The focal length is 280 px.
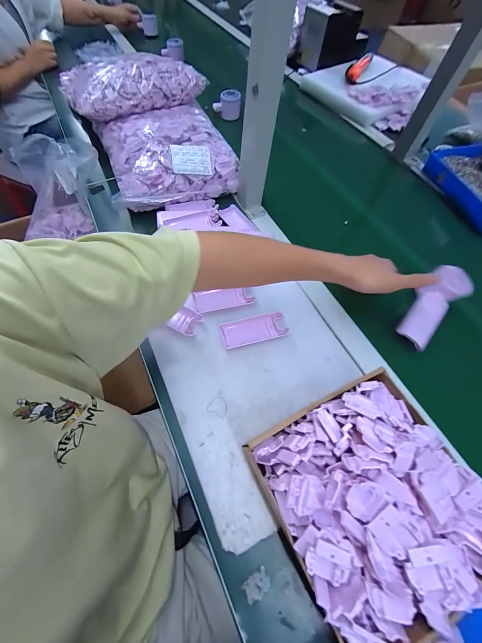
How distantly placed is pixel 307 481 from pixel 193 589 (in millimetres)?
331

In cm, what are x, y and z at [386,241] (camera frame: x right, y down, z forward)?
(36.2, -20.6, 73.2)

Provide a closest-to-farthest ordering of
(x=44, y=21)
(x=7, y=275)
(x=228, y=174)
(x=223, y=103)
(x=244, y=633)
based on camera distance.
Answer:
(x=7, y=275) < (x=244, y=633) < (x=228, y=174) < (x=223, y=103) < (x=44, y=21)

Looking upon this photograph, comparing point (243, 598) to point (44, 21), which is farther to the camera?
point (44, 21)

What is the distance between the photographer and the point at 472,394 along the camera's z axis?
0.532 meters

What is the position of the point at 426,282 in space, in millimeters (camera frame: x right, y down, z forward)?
(249, -55, 400)

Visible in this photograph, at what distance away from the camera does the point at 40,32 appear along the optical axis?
3.028 feet

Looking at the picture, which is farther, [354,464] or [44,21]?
[44,21]

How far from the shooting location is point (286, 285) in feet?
1.555

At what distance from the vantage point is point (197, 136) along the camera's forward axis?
0.559 metres

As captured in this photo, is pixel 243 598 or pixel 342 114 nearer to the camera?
pixel 243 598

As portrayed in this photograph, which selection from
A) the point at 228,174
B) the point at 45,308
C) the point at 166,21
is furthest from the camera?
the point at 166,21

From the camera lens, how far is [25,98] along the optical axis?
2.659 feet

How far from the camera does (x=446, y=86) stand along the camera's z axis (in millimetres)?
581

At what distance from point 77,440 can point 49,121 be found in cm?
113.1

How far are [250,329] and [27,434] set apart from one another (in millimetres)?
310

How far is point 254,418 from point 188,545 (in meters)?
0.284

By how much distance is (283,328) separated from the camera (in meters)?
0.449

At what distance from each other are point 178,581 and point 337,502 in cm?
33.0

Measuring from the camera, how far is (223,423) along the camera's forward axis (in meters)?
0.387

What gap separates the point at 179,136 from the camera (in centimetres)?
54.2

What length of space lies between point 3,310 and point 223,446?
29.8 centimetres

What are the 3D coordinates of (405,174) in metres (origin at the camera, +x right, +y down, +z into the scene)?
(0.431, -0.396, 0.764)
